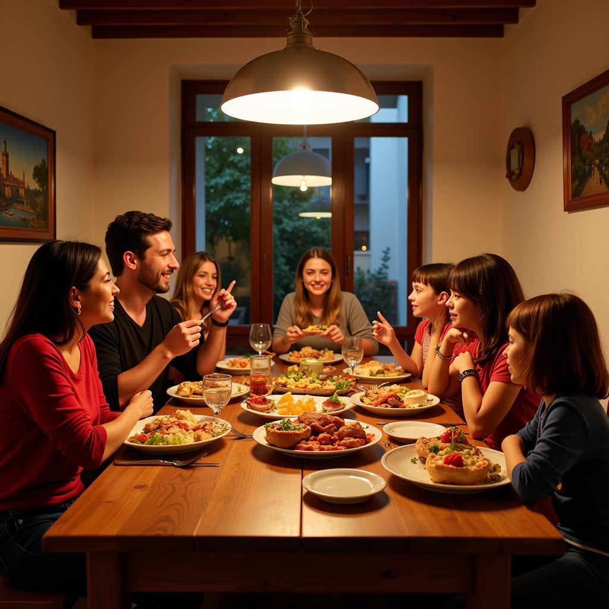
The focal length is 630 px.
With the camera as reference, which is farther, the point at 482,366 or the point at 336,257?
the point at 336,257

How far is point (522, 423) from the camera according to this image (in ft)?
6.38

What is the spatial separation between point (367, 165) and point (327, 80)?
124 inches

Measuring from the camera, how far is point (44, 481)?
1.67m

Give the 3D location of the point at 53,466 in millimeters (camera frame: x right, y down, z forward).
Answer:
(-678, 437, 1688)

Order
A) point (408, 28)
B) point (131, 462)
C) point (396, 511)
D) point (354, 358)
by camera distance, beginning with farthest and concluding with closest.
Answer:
point (408, 28) > point (354, 358) > point (131, 462) > point (396, 511)

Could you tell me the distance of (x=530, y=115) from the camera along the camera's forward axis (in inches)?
157

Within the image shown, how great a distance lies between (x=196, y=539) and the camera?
1172mm

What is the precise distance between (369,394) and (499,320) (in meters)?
0.51

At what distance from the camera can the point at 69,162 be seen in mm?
4156

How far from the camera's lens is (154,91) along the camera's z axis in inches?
180

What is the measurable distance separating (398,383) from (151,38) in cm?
325

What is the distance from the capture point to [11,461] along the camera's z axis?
166cm

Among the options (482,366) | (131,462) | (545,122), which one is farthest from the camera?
(545,122)

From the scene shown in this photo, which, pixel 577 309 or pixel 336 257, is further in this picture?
pixel 336 257

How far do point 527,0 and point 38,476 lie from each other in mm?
3748

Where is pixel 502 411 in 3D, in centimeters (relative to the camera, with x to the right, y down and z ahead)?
(58, 31, 183)

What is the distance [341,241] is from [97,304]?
3314mm

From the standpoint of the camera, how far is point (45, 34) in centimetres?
371

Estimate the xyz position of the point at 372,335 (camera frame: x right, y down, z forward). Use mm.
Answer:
(417, 193, 3865)

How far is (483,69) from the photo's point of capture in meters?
4.52

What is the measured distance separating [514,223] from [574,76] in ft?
3.88

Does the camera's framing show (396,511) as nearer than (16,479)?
Yes
